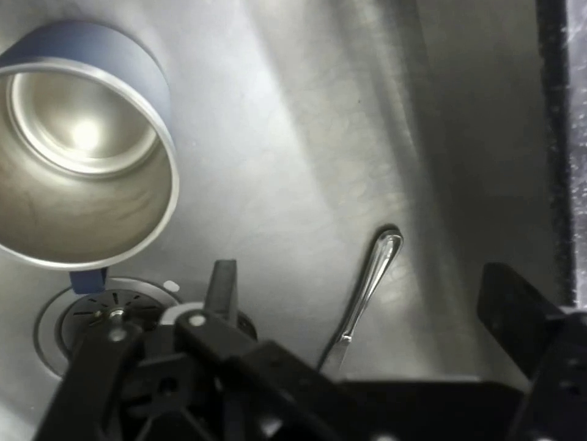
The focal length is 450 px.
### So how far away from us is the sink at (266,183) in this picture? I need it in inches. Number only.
11.7

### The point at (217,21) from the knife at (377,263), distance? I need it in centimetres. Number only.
20.6

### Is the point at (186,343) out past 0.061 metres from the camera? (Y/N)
Y

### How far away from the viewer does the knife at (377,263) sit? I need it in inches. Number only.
13.7

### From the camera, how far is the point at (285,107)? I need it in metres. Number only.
0.273

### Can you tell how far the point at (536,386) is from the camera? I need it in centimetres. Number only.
8.5

